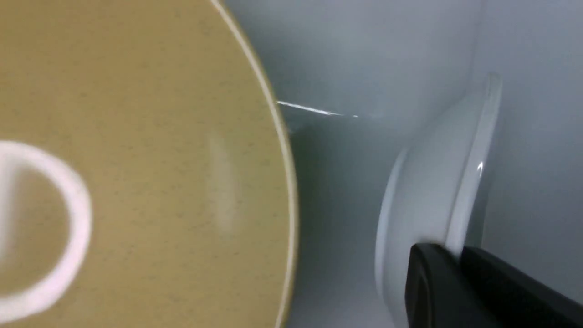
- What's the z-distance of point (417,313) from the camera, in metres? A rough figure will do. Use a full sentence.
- The z-distance from the camera to point (417,313) is 0.10 m.
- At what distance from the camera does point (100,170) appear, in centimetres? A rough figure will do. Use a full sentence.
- The estimated depth of point (100,170) from the camera is 18 cm.
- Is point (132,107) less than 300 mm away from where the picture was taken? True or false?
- true
